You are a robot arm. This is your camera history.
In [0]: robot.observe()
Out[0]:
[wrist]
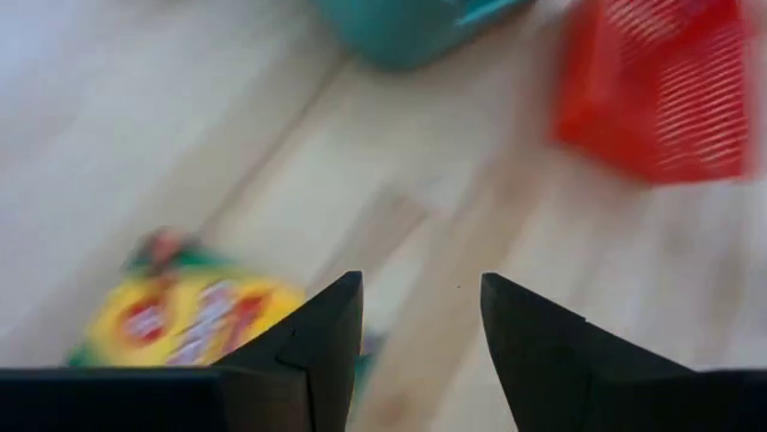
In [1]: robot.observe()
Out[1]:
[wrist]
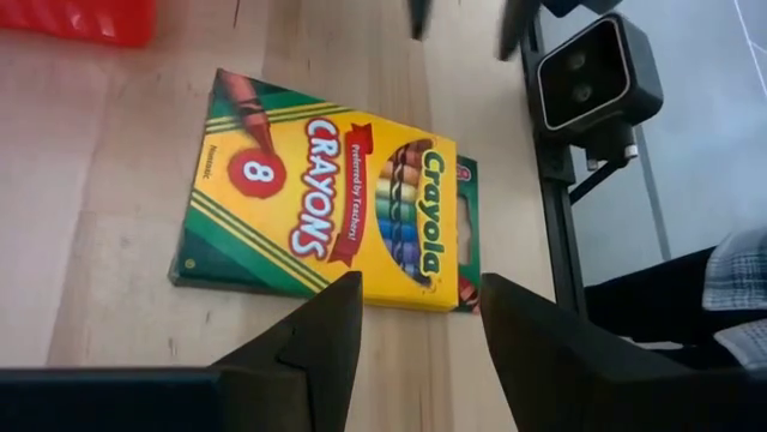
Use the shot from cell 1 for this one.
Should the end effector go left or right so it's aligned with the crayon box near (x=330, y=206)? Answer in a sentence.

To line up with the crayon box near (x=330, y=206), the gripper must shift left.

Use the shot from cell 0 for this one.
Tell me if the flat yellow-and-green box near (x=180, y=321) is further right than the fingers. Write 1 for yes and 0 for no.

0

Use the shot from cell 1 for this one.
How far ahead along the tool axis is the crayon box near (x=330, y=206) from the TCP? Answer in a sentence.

Projected onto the approach axis, the distance from the fingertips to the crayon box near (x=330, y=206) comes to 1.3 inches.

